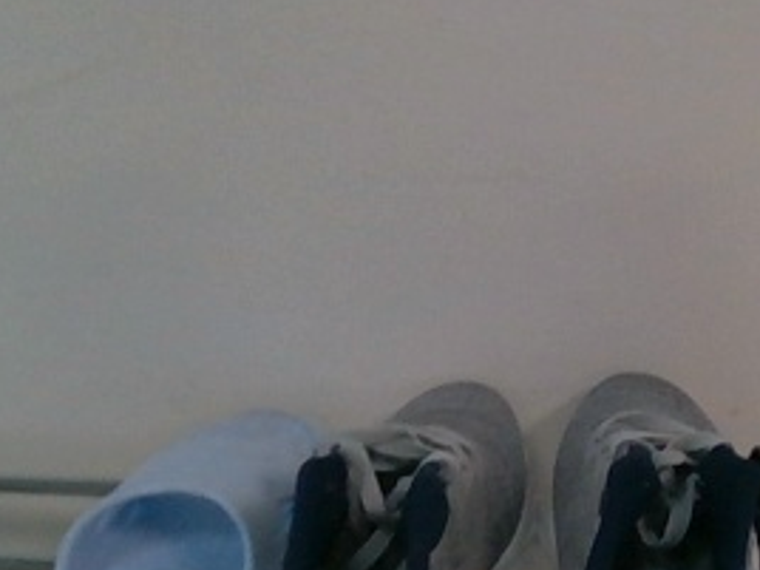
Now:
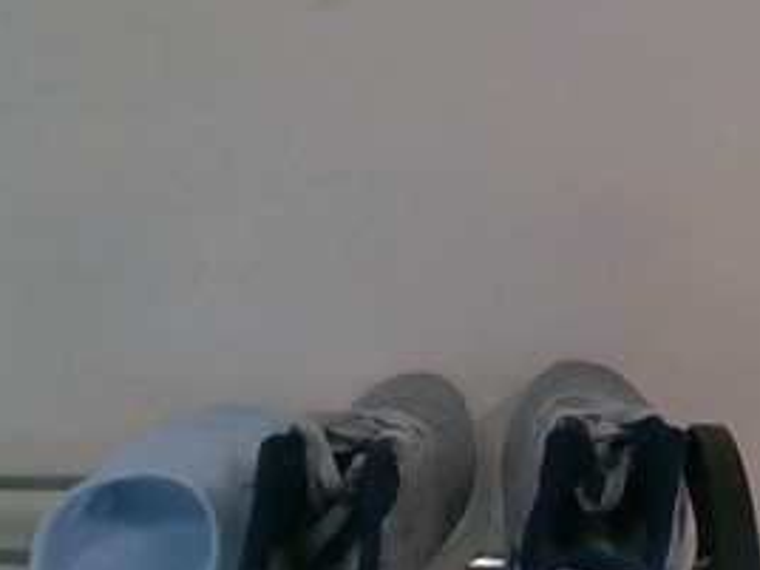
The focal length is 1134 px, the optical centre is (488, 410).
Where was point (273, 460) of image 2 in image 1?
[313, 485]
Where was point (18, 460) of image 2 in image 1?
[44, 462]
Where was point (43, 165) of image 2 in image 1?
[73, 157]
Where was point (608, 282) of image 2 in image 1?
[670, 290]
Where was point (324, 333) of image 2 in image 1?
[366, 337]
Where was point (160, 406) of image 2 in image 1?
[192, 410]
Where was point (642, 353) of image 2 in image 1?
[703, 365]
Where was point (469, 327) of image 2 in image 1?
[520, 334]
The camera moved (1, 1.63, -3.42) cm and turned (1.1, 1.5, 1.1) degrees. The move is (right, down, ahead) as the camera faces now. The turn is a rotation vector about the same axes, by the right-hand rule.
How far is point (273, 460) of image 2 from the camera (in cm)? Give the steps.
Same point in image 1: (313, 485)
Lens distortion: small
Corrected for the turn = (313, 485) rotated by (-1.1, -1.5, -1.1) degrees = (284, 511)
Disparity in y = 511 - 460 = 51 px
Pixels from centre = 511 - 410 = 101 px
Depth = (focal length * move down - pixels from centre * move ahead) / disparity = (1134 * 1.63 - 101 * (-3.42)) / 51 = (1848.42 - (-345.42)) / 51 = 2193.84 / 51 = 43.0 cm
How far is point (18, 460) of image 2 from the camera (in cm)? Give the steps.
Same point in image 1: (44, 462)
Lens distortion: small
Corrected for the turn = (44, 462) rotated by (-1.1, -1.5, -1.1) degrees = (10, 493)
Disparity in y = 493 - 460 = 33 px
Pixels from centre = 493 - 410 = 83 px
Depth = (focal length * move down - pixels from centre * move ahead) / disparity = (1134 * 1.63 - 83 * (-3.42)) / 33 = (1848.42 - (-283.86)) / 33 = 2132.28 / 33 = 64.6 cm
